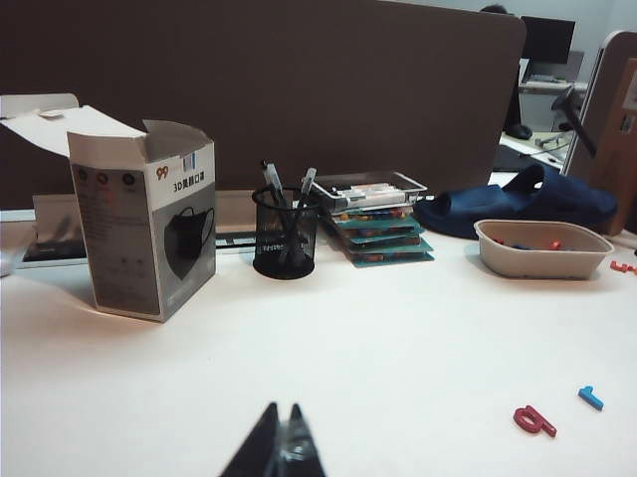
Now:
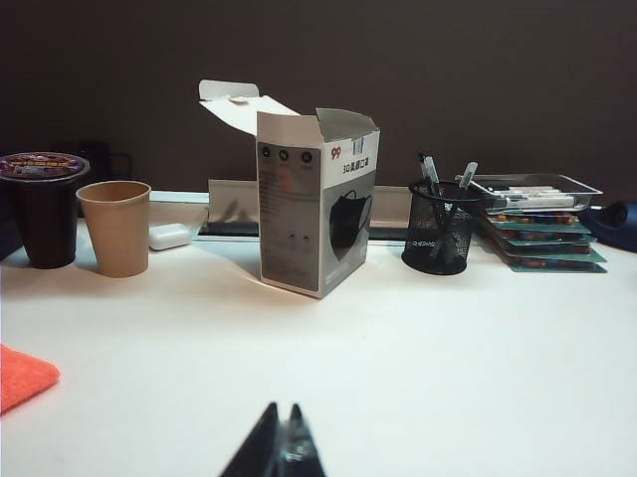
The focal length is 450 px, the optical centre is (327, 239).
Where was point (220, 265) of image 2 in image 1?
[49, 296]
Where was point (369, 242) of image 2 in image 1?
[219, 252]
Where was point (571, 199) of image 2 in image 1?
[403, 195]
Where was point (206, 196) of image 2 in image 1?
[32, 213]
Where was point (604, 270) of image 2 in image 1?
[432, 258]
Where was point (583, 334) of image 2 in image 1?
[410, 322]
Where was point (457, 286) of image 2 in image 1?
[306, 289]
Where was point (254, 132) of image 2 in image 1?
[67, 154]
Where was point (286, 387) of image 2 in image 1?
[120, 427]
